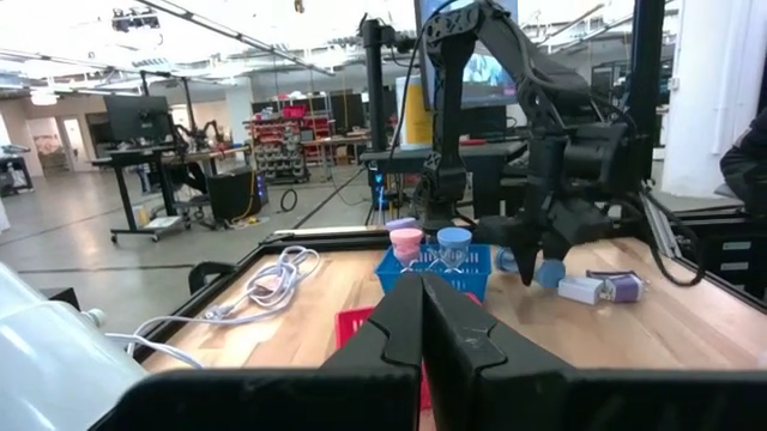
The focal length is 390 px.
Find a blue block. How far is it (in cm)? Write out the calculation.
Location: (549, 273)
Edge pixels: (542, 285), (559, 261)
Span in pixels = √((559 − 542)² + (285 − 261)²) = 29 px
Real span ≈ 4.2 cm
Distance = focal length × real span ÷ span in pixels = 390 × 4.2 ÷ 29 = 56.5 cm
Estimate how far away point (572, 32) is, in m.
4.56
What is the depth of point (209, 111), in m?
5.09
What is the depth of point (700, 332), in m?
0.42
